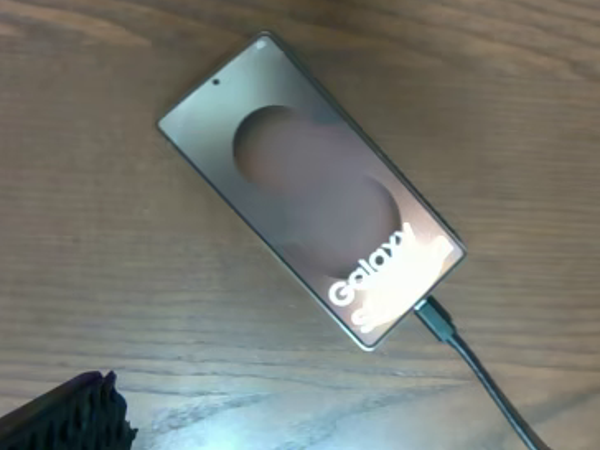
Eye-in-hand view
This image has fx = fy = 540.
Work out how far the surface at column 201, row 346 is from the camera's viewpoint. Answer in a sentence.
The surface at column 201, row 346 appears at a camera distance of 28.5 centimetres.
what is distance of the surface at column 424, row 211 to the camera
Answer in a sentence.
The depth at the surface at column 424, row 211 is 28.4 centimetres.
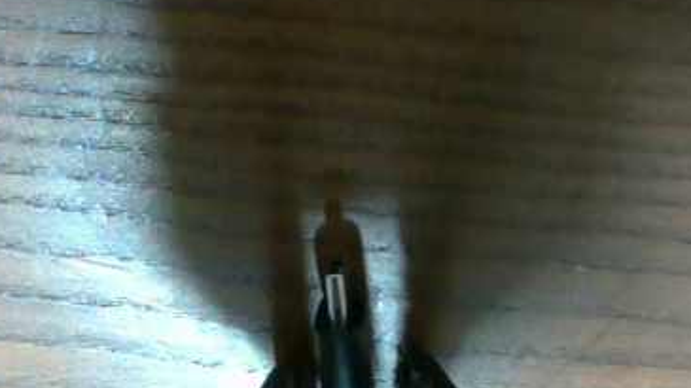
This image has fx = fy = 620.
Work out how far the surface at column 407, row 135 is from the camera's viewpoint. Answer in a sentence.
The surface at column 407, row 135 appears at a camera distance of 7.4 centimetres.
what is distance of the surface at column 457, row 317 to the camera
Answer in a sentence.
The depth at the surface at column 457, row 317 is 8.9 centimetres.
